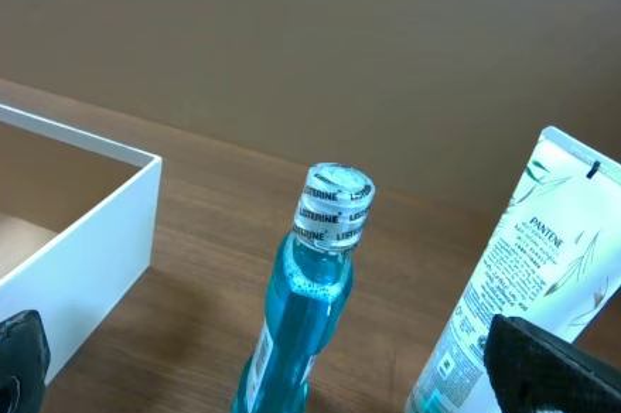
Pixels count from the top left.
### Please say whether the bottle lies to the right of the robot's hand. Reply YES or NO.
YES

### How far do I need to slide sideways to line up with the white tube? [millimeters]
right by 132

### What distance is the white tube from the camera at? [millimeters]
194

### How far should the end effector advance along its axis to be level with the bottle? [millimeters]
87

